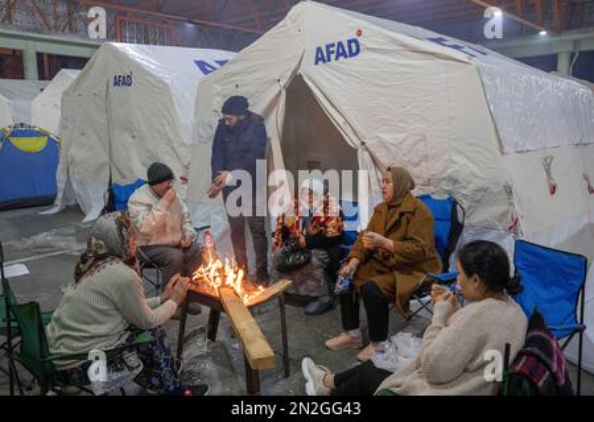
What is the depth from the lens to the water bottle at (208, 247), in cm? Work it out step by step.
Opposite edges: (207, 230), (207, 265)
Actual size parallel to the image plane ≈ 26.4 cm
Apparent size = 265 − 230 = 35 px
Focal length ≈ 480 px
Depth = focal length × actual size ÷ apparent size = 480 × 26.4 ÷ 35 = 362.1 cm
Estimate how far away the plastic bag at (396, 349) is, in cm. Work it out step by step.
Opposite edges: (376, 367), (417, 336)
Actual size parallel to the image plane ≈ 33.4 cm
Apparent size = √((417 − 376)² + (367 − 336)²) = 51 px
Depth = focal length × actual size ÷ apparent size = 480 × 33.4 ÷ 51 = 314.4 cm
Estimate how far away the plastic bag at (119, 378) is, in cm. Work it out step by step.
Opposite edges: (87, 370), (141, 370)
Actual size parallel to the image plane ≈ 26.4 cm
Apparent size = 141 − 87 = 54 px
Depth = focal length × actual size ÷ apparent size = 480 × 26.4 ÷ 54 = 234.7 cm
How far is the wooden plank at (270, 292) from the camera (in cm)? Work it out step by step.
Opposite edges: (246, 306), (290, 280)
Actual size parallel to the image plane ≈ 33.1 cm
Apparent size = √((290 − 246)² + (306 − 280)²) = 51 px
Depth = focal length × actual size ÷ apparent size = 480 × 33.1 ÷ 51 = 311.5 cm
